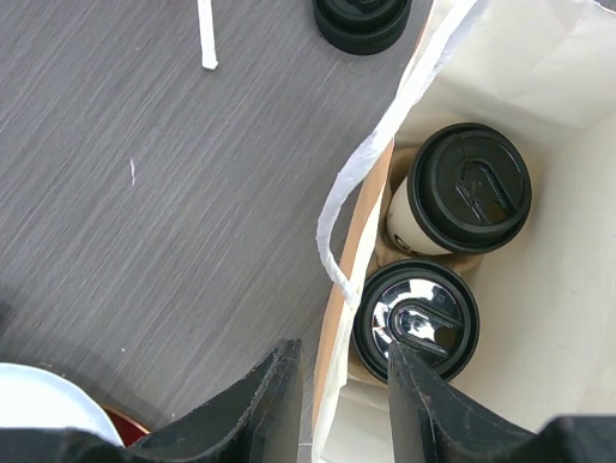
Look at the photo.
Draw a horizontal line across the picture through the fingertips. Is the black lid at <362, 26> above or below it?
In the picture, the black lid at <362, 26> is above the fingertips.
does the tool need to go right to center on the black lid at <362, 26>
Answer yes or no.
yes
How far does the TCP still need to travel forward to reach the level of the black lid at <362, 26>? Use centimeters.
Around 35.2 centimeters forward.
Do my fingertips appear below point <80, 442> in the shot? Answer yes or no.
No.
